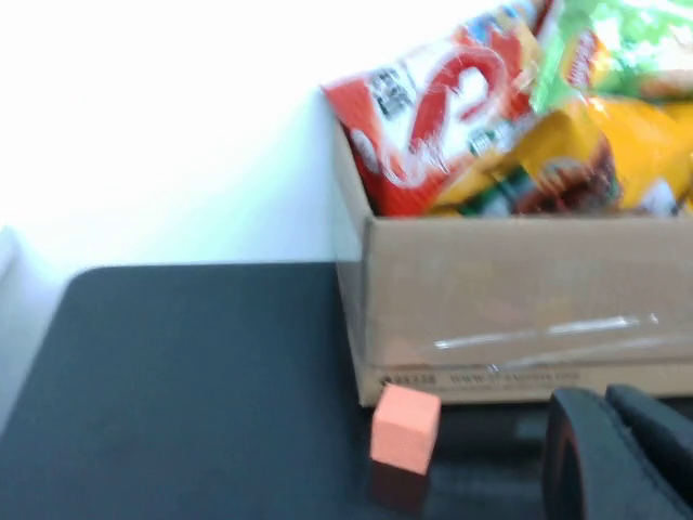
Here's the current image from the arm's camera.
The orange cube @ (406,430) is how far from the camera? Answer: 44.0 cm
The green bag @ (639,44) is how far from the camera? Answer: 47.5 cm
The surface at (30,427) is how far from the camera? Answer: 47.5 cm
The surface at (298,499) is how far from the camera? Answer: 42.4 cm
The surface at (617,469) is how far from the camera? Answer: 8.3 cm
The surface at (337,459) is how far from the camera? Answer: 45.6 cm
